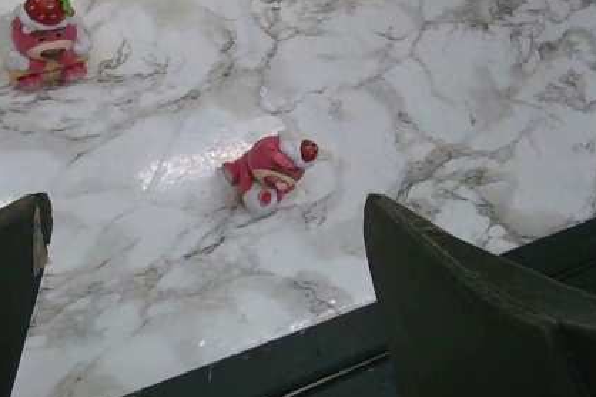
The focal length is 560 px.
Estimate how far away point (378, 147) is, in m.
0.428
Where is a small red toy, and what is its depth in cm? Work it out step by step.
Pixel: (264, 174)
Endpoints: (256, 143), (291, 189)
Apparent size = sqrt((291 - 256)^2 + (189 - 143)^2) = 58 px
Real size: about 3.8 cm
Distance = focal length * real size / apparent size = 560 * 3.8 / 58 = 36.7 cm
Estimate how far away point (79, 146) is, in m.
0.354
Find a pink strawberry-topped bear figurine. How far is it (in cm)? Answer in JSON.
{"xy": [43, 39], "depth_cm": 31.6}
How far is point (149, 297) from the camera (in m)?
0.343
